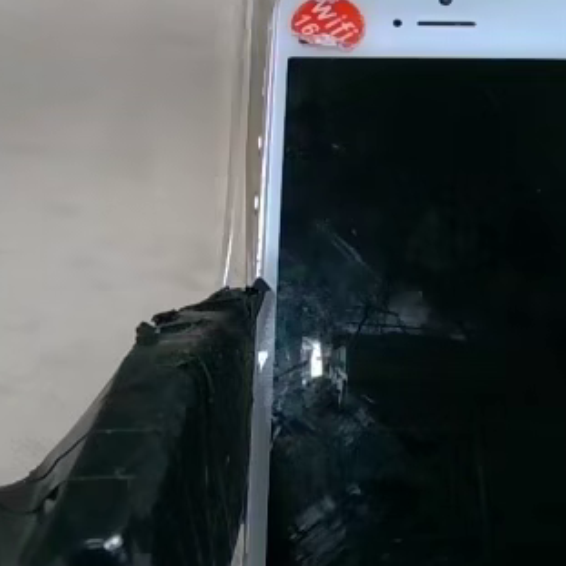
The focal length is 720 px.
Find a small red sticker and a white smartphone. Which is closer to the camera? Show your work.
Small red sticker: pixel (326, 20), depth: about 11.6 cm
White smartphone: pixel (464, 526), depth: about 8.8 cm
Comparison: 8.8 < 11.6
Answer: white smartphone
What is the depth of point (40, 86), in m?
0.120
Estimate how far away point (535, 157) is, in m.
0.107
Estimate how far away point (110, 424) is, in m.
0.064
